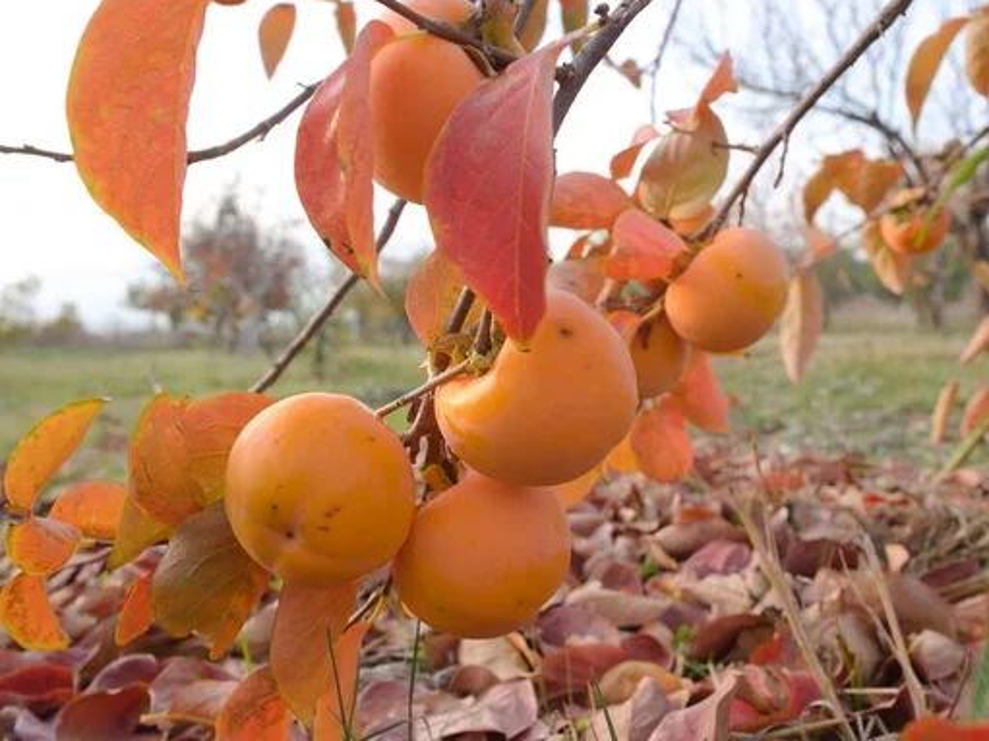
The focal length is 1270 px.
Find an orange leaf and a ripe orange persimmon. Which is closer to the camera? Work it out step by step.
Orange leaf: at (498, 190), depth ≈ 40.2 cm
Ripe orange persimmon: at (417, 91), depth ≈ 47.2 cm
Comparison: 40.2 < 47.2
Closer: orange leaf
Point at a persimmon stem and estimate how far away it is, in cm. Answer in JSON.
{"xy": [424, 387], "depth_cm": 48.3}
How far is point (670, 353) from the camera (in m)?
0.720
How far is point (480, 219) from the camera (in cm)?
40.2
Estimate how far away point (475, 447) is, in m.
0.447
